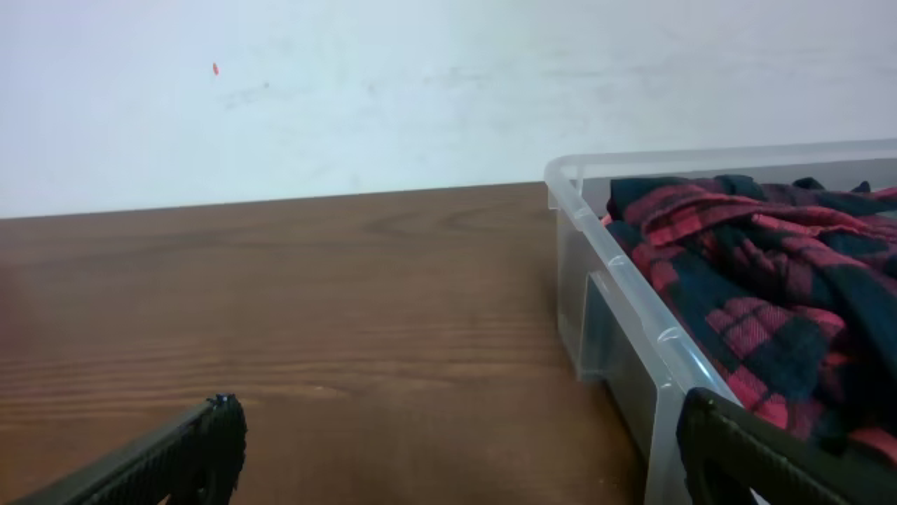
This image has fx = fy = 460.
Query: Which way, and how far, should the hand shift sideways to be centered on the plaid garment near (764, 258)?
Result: 13.9 centimetres to the right.
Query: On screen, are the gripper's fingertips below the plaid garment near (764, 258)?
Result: Yes.
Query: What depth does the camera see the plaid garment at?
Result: Around 20.0 centimetres.
